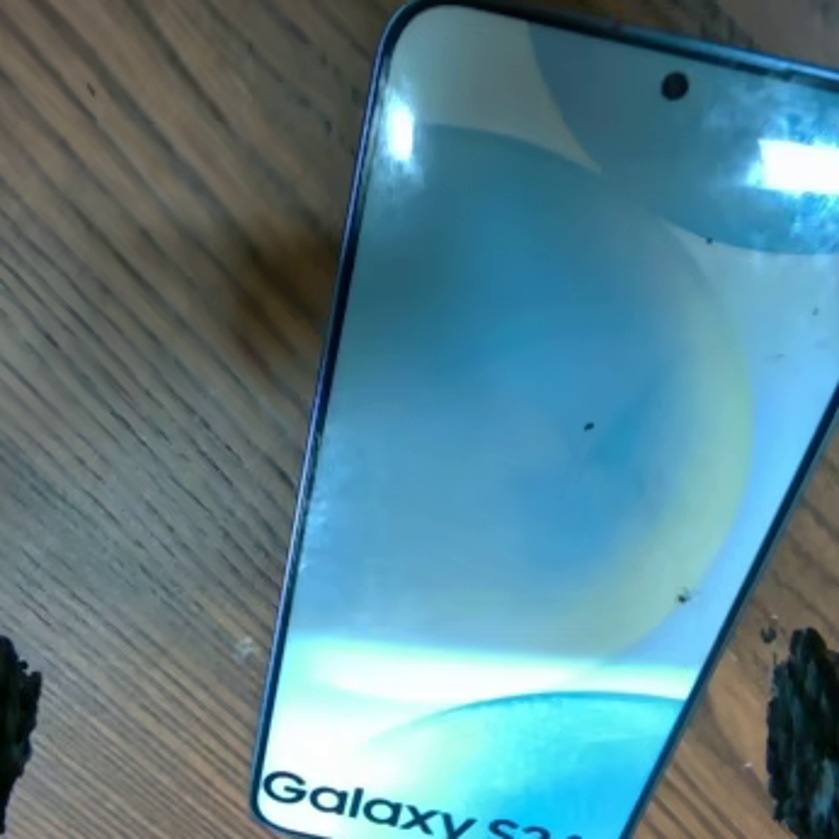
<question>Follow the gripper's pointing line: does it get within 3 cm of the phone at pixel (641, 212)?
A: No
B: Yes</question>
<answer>A</answer>
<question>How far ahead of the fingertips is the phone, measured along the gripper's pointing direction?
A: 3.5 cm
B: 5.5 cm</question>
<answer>A</answer>
